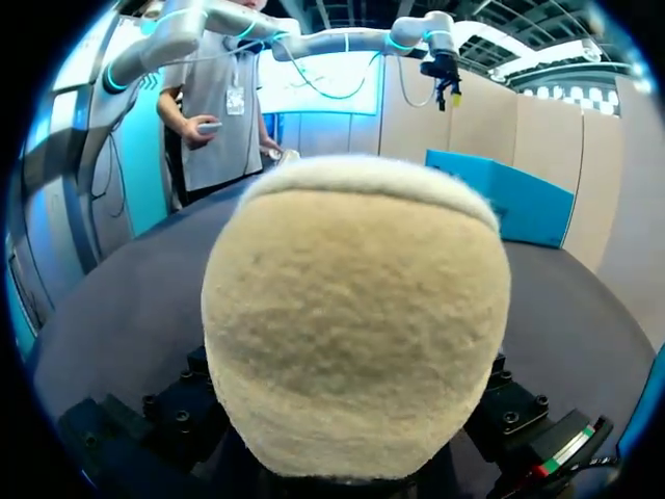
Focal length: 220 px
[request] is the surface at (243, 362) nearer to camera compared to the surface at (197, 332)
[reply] yep
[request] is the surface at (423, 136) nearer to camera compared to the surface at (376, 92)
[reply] nope
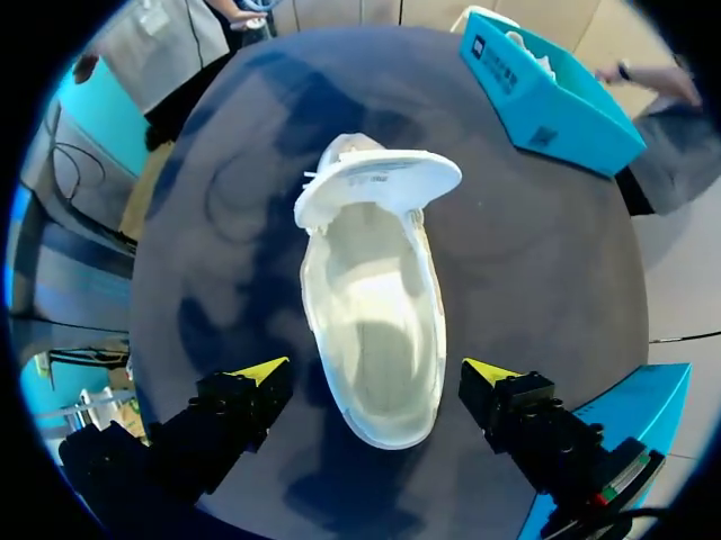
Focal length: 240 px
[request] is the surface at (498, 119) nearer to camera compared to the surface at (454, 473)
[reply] nope
